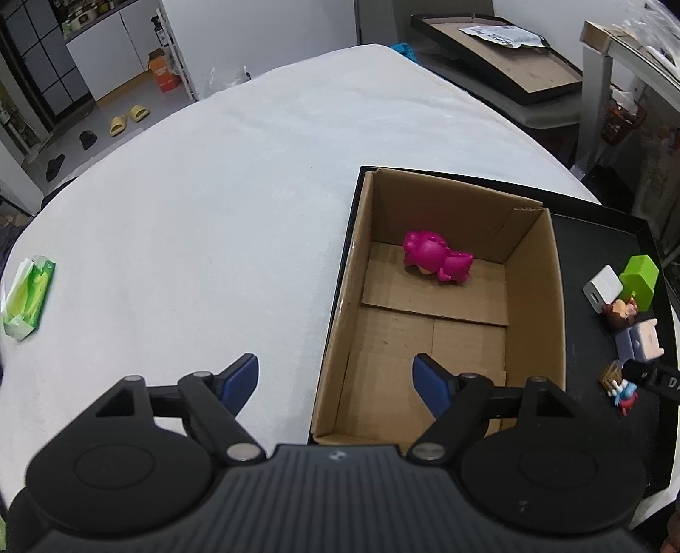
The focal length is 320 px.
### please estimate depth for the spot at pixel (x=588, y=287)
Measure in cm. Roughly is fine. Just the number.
25

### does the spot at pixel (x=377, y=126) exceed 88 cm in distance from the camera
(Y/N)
N.

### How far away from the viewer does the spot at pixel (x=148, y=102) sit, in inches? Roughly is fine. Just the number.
56

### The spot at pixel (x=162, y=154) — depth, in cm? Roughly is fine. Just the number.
43

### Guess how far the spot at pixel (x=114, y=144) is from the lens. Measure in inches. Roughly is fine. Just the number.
49

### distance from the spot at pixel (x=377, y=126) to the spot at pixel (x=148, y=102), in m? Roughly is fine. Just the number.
1.80

